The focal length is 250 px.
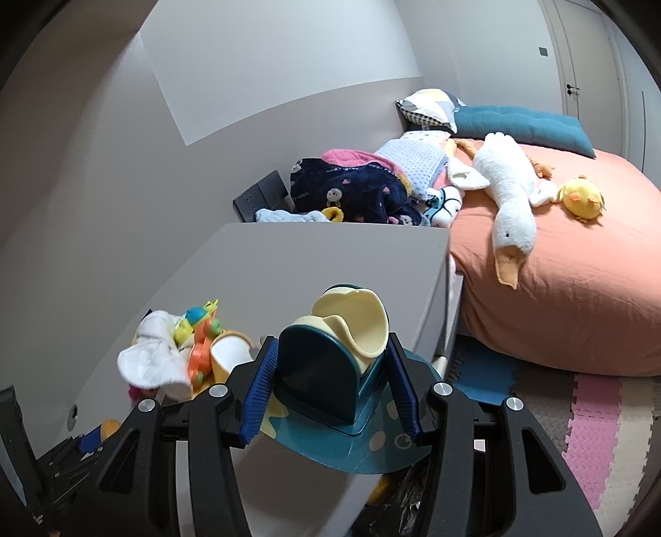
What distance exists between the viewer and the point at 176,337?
0.851 feet

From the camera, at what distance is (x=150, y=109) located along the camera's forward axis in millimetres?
333

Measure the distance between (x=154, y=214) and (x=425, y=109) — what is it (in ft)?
5.373

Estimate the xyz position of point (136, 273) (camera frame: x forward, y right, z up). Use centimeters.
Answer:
(40.2, -39.2, 0.8)

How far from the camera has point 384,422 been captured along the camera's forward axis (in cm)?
9.9

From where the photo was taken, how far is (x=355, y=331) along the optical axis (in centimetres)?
9.4

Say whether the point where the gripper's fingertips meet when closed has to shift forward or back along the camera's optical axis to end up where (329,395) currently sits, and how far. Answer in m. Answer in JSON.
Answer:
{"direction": "back", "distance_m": 0.035}

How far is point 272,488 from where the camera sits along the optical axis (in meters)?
0.143

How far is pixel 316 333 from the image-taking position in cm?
8.5

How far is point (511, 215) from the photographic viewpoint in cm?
55.9

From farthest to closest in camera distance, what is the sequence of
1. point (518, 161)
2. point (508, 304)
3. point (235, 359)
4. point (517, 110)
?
point (517, 110), point (518, 161), point (508, 304), point (235, 359)

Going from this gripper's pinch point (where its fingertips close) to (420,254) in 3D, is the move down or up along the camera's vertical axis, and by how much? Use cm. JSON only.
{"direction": "up", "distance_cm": 6.4}

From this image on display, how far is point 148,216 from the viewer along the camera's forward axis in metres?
0.404

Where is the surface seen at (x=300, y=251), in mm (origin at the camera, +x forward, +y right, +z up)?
(370, -45, 39)

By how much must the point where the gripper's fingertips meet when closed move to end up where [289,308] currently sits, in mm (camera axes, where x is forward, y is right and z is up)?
(159, -49, 1)

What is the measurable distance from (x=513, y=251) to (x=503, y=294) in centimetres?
13.5

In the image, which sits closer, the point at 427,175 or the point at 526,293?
the point at 526,293

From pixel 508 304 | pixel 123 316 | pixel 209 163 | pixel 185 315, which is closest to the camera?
pixel 185 315

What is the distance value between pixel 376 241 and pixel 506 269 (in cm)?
43.6

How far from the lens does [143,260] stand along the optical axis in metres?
0.411

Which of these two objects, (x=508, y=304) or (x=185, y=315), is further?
(x=508, y=304)

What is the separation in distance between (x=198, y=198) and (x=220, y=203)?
0.063m

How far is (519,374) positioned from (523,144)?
1350 millimetres

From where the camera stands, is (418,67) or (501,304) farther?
(418,67)

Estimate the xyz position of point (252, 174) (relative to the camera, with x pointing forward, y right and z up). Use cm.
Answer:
(60.4, -20.7, 27.2)

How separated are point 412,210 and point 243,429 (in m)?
0.613

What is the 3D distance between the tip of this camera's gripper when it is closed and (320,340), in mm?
46
